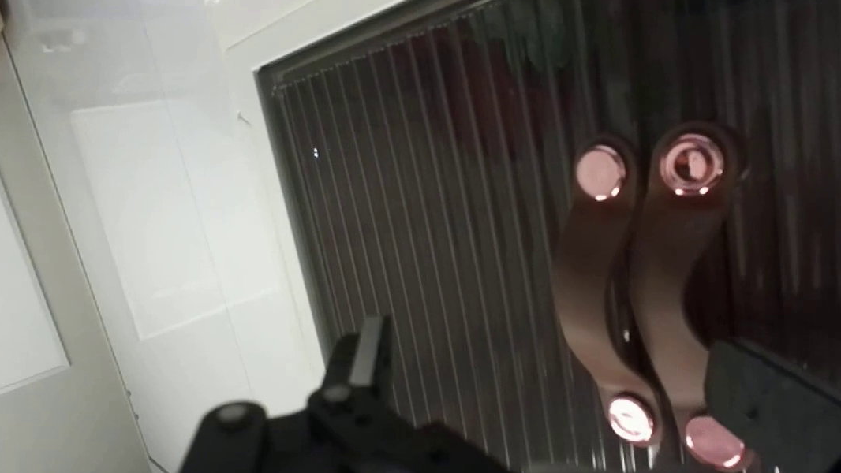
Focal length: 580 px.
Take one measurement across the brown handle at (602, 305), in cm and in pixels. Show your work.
Physical size ≈ 8.2 cm
Edges: (591, 148), (610, 402)
Apparent size = √((610 − 591)² + (402 − 148)²) = 255 px
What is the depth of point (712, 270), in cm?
16.3
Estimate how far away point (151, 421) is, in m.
2.125
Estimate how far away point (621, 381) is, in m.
0.182
